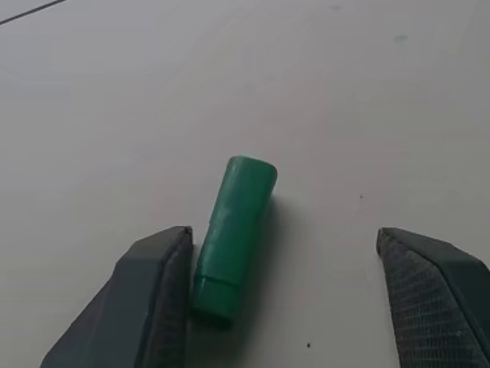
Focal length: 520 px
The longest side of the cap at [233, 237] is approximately 3.3 cm.
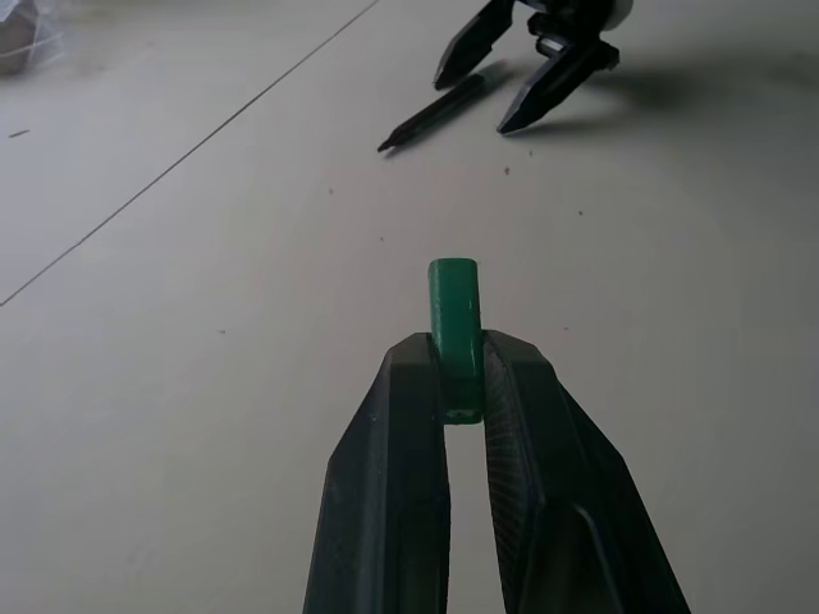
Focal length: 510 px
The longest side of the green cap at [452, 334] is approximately 3.3 cm.
